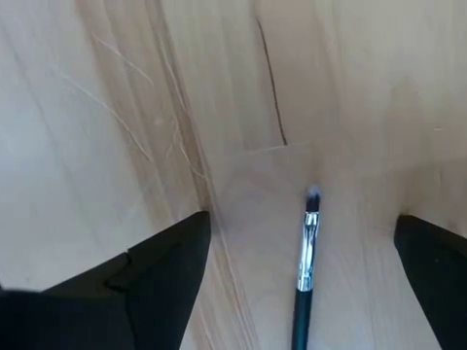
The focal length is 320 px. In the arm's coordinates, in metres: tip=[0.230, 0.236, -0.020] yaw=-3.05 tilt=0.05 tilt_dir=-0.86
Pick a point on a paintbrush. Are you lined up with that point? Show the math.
Paintbrush: at (304, 277)
Spot straight below the gripper: (307, 226)
Gap right in the picture ≈ 0.000 m
Gap up in the picture ≈ -0.016 m
Picture right, in the arm's axes = (cos(yaw), sin(yaw)) = (cos(-3.05), sin(-3.05)) = (-0.996, -0.091)
Picture up, in the arm's axes = (-sin(yaw), cos(yaw)) = (0.091, -0.996)
Move = gap right × picture right + gap up × picture up = 0.000 × (-0.996, -0.091) + (-0.016) × (0.091, -0.996) = (-0.001, 0.016) m
Goal = tip + move = (0.230, 0.236) + (-0.001, 0.016) = (0.229, 0.252) m
Length of the move = √((-0.001)² + 0.016²) = 0.016 m
Lined up (within 0.02 m)? 0.016 < 0.02, so yes
